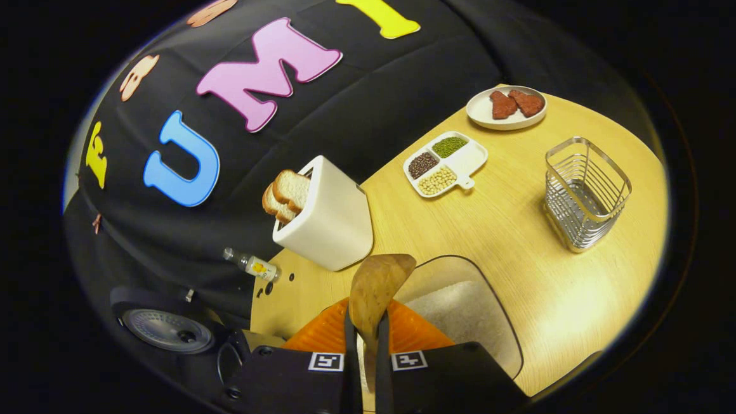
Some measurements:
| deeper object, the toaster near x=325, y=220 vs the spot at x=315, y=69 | the spot at x=315, y=69 |
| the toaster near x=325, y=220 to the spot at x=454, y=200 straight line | 0.222 meters |
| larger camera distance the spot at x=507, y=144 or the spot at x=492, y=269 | the spot at x=507, y=144 |
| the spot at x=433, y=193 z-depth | 0.358 meters |
